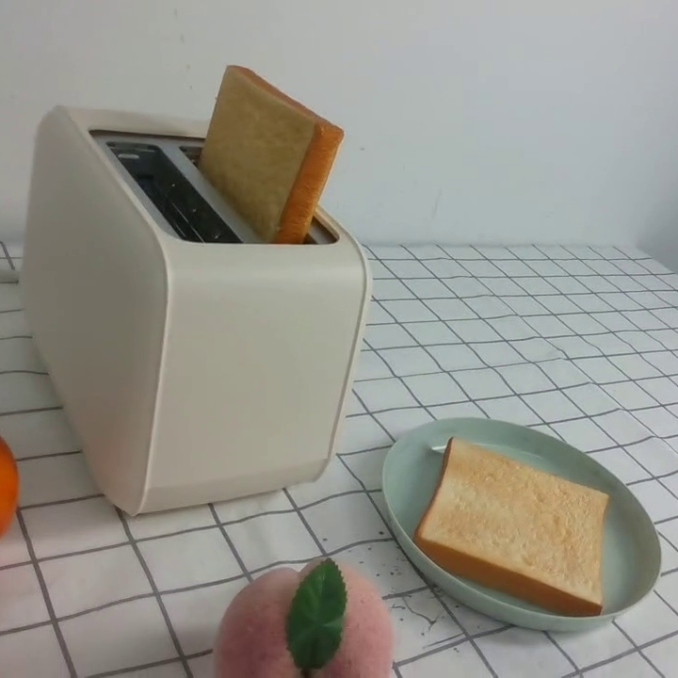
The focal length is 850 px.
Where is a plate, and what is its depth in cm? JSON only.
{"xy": [414, 462], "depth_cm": 57.9}
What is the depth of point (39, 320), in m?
0.54
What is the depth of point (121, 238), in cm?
41.4
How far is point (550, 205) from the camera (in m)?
1.03
